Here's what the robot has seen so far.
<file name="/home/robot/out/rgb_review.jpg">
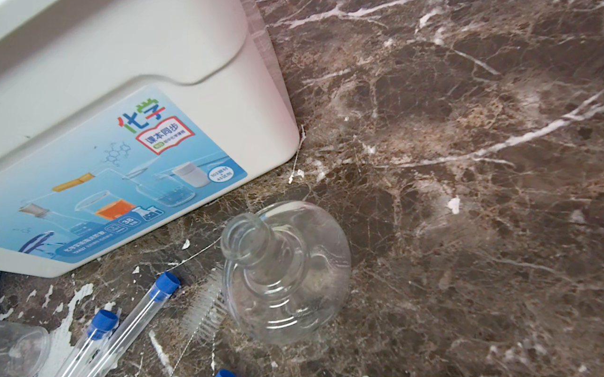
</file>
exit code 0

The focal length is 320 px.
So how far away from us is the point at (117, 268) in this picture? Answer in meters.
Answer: The scene depth at the point at (117, 268) is 0.299 meters.
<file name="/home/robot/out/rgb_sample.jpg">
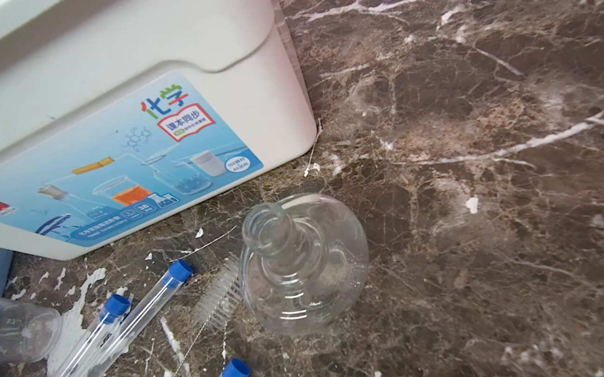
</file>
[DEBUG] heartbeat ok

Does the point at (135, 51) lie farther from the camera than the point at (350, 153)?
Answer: No.
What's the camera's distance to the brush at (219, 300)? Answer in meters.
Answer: Looking through the camera, the brush at (219, 300) is about 0.238 meters away.
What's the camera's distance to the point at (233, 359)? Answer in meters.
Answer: The point at (233, 359) is at a depth of 0.206 meters.
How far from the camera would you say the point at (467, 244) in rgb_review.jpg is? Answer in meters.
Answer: From the lens, the point at (467, 244) in rgb_review.jpg is about 0.188 meters away.
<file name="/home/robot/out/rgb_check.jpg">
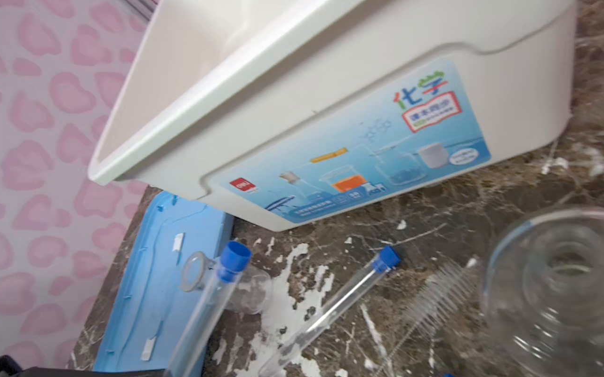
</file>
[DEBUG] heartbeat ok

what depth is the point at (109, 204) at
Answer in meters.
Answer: The estimated depth of the point at (109, 204) from the camera is 0.711 meters.
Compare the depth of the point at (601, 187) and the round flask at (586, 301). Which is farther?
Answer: Between the point at (601, 187) and the round flask at (586, 301), the more distant from the lens is the point at (601, 187).
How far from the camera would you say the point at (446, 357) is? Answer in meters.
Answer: In camera coordinates, the point at (446, 357) has a depth of 0.189 meters.
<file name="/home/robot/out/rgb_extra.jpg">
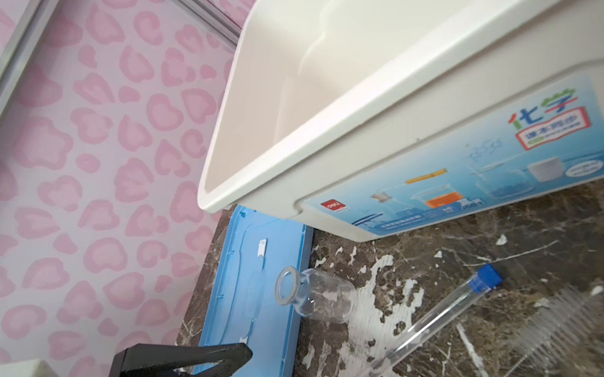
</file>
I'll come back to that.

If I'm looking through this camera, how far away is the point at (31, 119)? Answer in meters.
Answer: The point at (31, 119) is at a depth of 0.614 meters.
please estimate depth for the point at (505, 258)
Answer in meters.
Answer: The distance from the camera to the point at (505, 258) is 0.219 meters.
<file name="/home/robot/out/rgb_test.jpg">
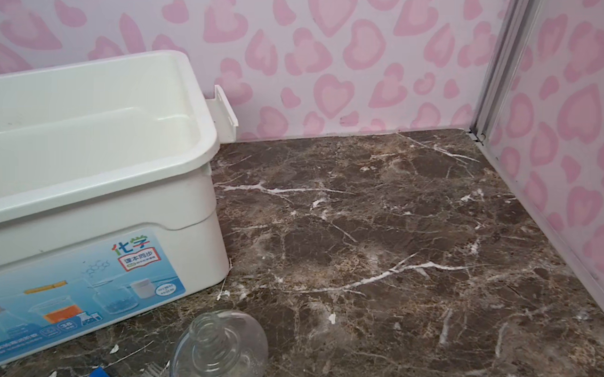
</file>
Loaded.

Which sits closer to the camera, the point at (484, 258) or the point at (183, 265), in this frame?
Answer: Comparing the point at (484, 258) and the point at (183, 265), the smaller distance from the camera belongs to the point at (183, 265).
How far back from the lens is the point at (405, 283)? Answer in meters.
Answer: The point at (405, 283) is at a depth of 0.347 meters.
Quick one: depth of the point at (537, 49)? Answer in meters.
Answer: The distance from the camera to the point at (537, 49) is 0.492 meters.
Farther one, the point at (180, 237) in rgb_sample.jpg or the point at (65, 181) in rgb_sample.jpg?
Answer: Of the point at (180, 237) in rgb_sample.jpg and the point at (65, 181) in rgb_sample.jpg, the more remote from the camera is the point at (180, 237) in rgb_sample.jpg.
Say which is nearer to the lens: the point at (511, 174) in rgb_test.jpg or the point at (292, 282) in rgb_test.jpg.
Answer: The nearer to the camera, of the point at (511, 174) in rgb_test.jpg and the point at (292, 282) in rgb_test.jpg, is the point at (292, 282) in rgb_test.jpg.
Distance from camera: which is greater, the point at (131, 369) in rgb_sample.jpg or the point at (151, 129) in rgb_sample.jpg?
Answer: Between the point at (151, 129) in rgb_sample.jpg and the point at (131, 369) in rgb_sample.jpg, the one that lies farther from the camera is the point at (131, 369) in rgb_sample.jpg.
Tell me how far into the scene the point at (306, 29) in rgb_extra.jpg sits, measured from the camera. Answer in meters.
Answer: Along the camera's viewing axis, the point at (306, 29) in rgb_extra.jpg is 0.365 meters out.
